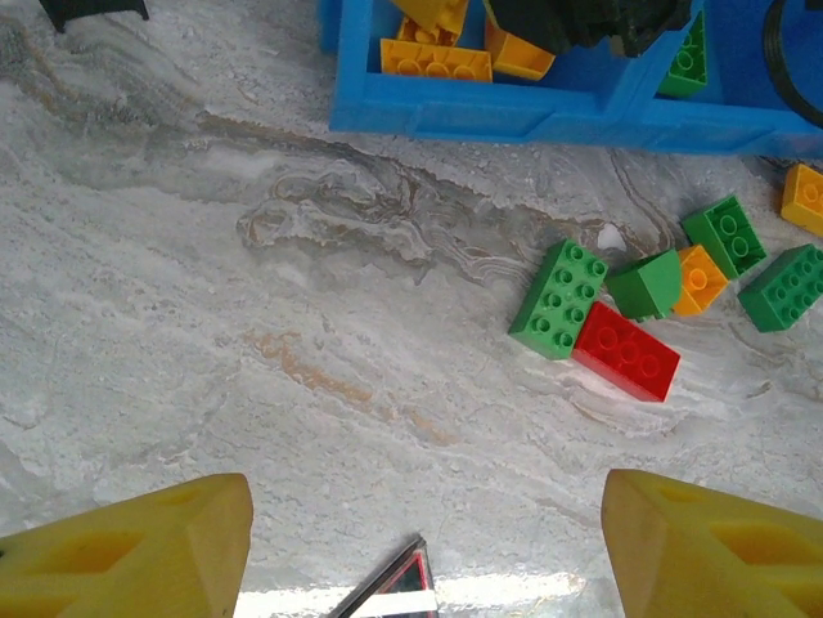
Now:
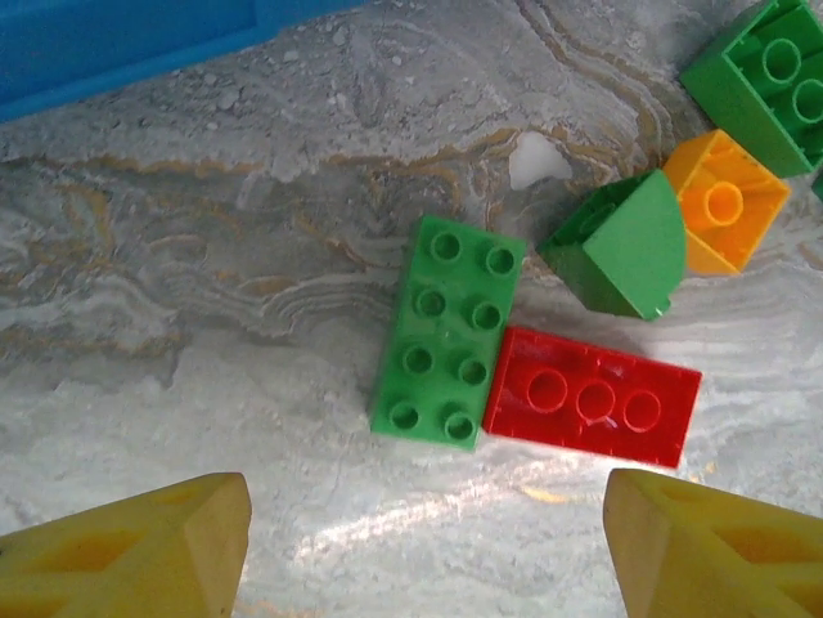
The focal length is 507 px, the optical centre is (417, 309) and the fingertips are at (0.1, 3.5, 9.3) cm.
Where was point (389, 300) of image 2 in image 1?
[531, 280]
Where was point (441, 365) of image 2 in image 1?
[564, 307]
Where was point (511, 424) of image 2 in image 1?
[589, 349]
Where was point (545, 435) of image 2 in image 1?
[603, 360]
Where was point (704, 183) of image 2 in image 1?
[691, 265]
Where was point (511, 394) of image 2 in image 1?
[591, 334]
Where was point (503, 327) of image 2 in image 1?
[593, 301]
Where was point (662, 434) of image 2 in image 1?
[658, 381]
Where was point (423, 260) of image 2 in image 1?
[565, 257]
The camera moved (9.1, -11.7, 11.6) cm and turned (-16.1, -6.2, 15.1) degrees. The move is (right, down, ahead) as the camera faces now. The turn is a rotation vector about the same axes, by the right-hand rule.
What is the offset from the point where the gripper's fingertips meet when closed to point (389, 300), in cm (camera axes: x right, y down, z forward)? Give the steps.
Match in image 1: (531, 280)
Lens distortion: small
Corrected for the turn = (531, 280) rotated by (16.1, 6.2, -15.1) degrees = (567, 89)
Shift in y = 89 − 300 = -211 px
Pixels from centre = 89 − 309 = -220 px
Depth = (focal length × move down − pixels from centre × move ahead) / shift = (507 × (-11.7) − (-220) × 11.6) / (-211) = (-5931.9 − (-2552)) / (-211) = -3379.9 / (-211) = 16.0 cm
Right of the camera = (x − centre x) × depth / focal length = (389 − 417) × 16.0 / 507 = -0.9 cm
Down from the camera = (y − centre y) × depth / focal length = (300 − 309) × 16.0 / 507 = -0.3 cm
From the fingertips = (right, down, depth) − fingertips = (-0.9, -0.3, 16.0) − (0.1, 3.5, 9.3) = (-1.0, -3.8, 6.7) cm
Would closing now pinch that exact spot? no
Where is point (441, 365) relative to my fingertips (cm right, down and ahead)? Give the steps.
Match in image 1: (564, 307)
Lens distortion: small
Corrected for the turn = (564, 307) rotated by (16.1, 6.2, -15.1) degrees = (609, 108)
Shift in y = 108 − 365 = -257 px
Pixels from centre = 108 − 309 = -201 px
Depth = (focal length × move down − pixels from centre × move ahead) / shift = (507 × (-11.7) − (-201) × 11.6) / (-257) = (-5931.9 − (-2331.6)) / (-257) = -3600.3 / (-257) = 14.0 cm
Right of the camera = (x − centre x) × depth / focal length = (441 − 417) × 14.0 / 507 = 0.7 cm
Down from the camera = (y − centre y) × depth / focal length = (365 − 309) × 14.0 / 507 = 1.5 cm
From the fingertips = (right, down, depth) − fingertips = (0.7, 1.5, 14.0) − (0.1, 3.5, 9.3) = (0.6, -2.0, 4.7) cm
Would closing now pinch that exact spot? no
